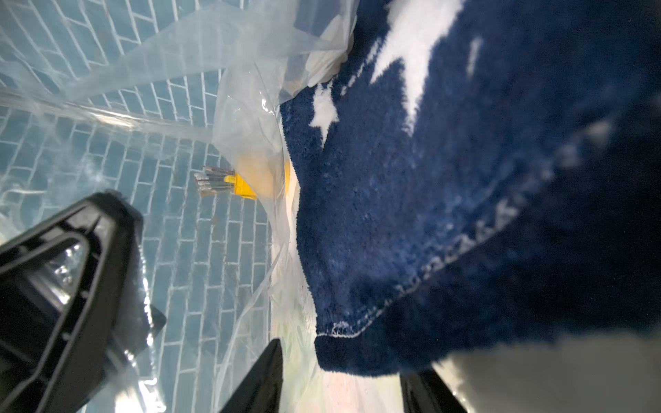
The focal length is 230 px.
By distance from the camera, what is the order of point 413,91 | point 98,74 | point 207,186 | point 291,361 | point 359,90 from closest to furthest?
point 413,91, point 359,90, point 291,361, point 207,186, point 98,74

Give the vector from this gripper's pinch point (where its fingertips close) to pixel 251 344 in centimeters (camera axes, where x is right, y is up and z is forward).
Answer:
(-23.1, -29.5, 55.8)

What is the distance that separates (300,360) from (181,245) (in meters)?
0.487

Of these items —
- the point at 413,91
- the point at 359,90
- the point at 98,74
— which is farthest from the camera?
the point at 98,74

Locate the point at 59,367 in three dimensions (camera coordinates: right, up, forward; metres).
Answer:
(-0.101, -0.053, 0.085)

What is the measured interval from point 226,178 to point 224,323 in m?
0.394

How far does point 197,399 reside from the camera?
56.5 cm

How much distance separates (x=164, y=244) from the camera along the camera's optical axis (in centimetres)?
63.2

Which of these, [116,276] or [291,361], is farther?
[291,361]

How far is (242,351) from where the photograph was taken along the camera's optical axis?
2.095 feet

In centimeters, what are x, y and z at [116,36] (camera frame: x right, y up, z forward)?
(-46.8, 35.4, 50.1)

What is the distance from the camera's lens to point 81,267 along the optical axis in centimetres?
8.5

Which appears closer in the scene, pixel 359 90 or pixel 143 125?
pixel 359 90

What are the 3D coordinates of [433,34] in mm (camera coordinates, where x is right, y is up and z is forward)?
(33, 54, 75)

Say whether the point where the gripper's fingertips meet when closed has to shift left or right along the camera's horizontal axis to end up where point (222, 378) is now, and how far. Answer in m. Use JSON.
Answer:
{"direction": "left", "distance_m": 0.286}

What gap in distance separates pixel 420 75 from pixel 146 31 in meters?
0.678

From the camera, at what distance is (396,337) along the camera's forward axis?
88 mm

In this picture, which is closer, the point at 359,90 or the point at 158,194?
the point at 359,90

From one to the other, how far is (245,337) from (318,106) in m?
0.665

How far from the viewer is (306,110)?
20.1 cm

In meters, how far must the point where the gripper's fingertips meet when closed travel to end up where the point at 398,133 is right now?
0.082

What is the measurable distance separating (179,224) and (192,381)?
0.381 metres

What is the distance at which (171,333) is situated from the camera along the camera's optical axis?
1.923 ft

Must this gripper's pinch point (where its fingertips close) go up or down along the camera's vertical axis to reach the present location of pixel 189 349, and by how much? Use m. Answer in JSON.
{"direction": "down", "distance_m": 0.276}

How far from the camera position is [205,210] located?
705 millimetres

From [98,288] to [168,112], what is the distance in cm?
78.9

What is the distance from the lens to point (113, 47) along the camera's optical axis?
1.704ft
